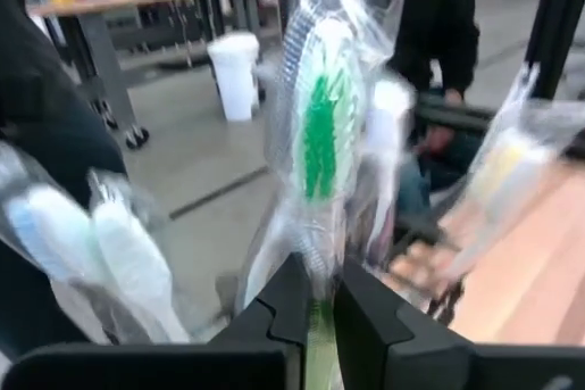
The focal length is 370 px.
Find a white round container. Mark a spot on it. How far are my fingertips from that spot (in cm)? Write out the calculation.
Where the fingertips would meet: at (320, 268), depth ≈ 10.9 cm
White round container: at (234, 49), depth ≈ 271.3 cm
Ahead = object depth − fingertip depth = 271.3 − 10.9 = 260.4 cm
Right of the fingertips ≈ -37.8 cm
Down from the fingertips ≈ -117.3 cm
Straight-line distance = √(ahead² + right² + down²) = √(260.4² + (-37.8)² + (-117.3)²) = 288.1 cm
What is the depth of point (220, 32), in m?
3.36
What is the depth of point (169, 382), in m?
0.04
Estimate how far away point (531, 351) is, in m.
0.04
